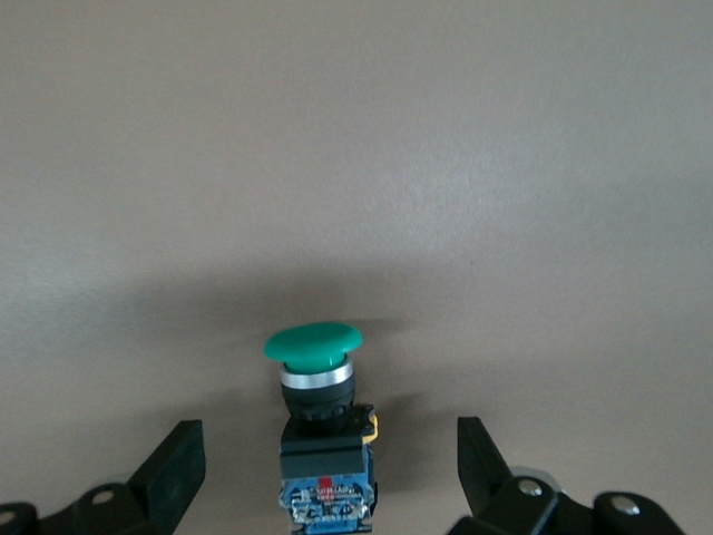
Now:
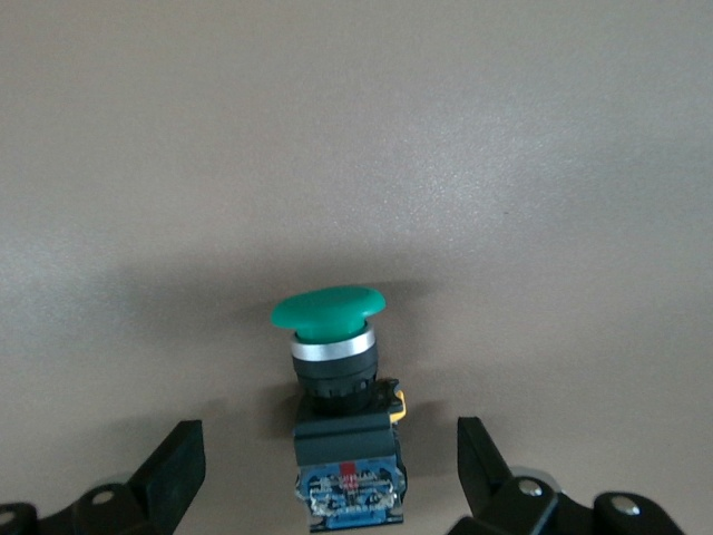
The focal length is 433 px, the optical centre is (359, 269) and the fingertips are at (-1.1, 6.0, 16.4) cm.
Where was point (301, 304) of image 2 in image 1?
[289, 340]
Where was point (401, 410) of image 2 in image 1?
[373, 433]
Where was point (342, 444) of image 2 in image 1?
[321, 461]
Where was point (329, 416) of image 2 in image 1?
[310, 436]
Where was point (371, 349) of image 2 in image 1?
[349, 379]
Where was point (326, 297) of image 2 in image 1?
[312, 333]
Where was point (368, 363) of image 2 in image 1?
[345, 392]
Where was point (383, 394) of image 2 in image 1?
[359, 417]
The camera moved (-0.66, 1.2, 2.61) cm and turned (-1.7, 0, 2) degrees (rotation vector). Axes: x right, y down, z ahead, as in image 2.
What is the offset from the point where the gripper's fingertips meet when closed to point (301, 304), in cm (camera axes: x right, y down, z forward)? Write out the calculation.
In image 1: (289, 340)
Lens distortion: small
Corrected for the turn = (289, 340) rotated by (1.7, 0, -2) degrees = (292, 329)
Shift in y = 329 - 304 = 25 px
Pixels from centre = 329 - 269 = 60 px
Depth = (focal length × move down - pixels from centre × move ahead) / shift = (433 × 1.2 - 60 × 2.61) / 25 = (519.6 - 156.6) / 25 = 363 / 25 = 14.5 cm
Right of the camera = (x - centre x) × depth / focal length = (301 - 359) × 14.5 / 433 = -1.9 cm
Down from the camera = (y - centre y) × depth / focal length = (304 - 269) × 14.5 / 433 = 1.2 cm
Offset = (right, down, depth) - fingertips = (-1.9, 1.2, 14.5) - (-1.1, 6.0, 16.4) = (-0.8, -4.8, -1.9) cm
Between the fingers? no
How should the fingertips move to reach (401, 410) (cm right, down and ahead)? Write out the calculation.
In image 1: (373, 433)
Lens distortion: small
Corrected for the turn = (373, 433) rotated by (1.7, 0, -2) degrees = (378, 418)
Shift in x = 378 - 401 = -23 px
Pixels from centre = 378 - 359 = 19 px
Depth = (focal length × move right - pixels from centre × move ahead) / shift = (433 × (-0.66) - 19 × 2.61) / (-23) = (-285.78 - 49.59) / (-23) = -335.37 / (-23) = 14.6 cm
Right of the camera = (x - centre x) × depth / focal length = (401 - 359) × 14.6 / 433 = 1.4 cm
Down from the camera = (y - centre y) × depth / focal length = (410 - 269) × 14.6 / 433 = 4.8 cm
Offset = (right, down, depth) - fingertips = (1.4, 4.8, 14.6) - (-1.1, 6.0, 16.4) = (2.5, -1.2, -1.8) cm
Between the fingers? maybe
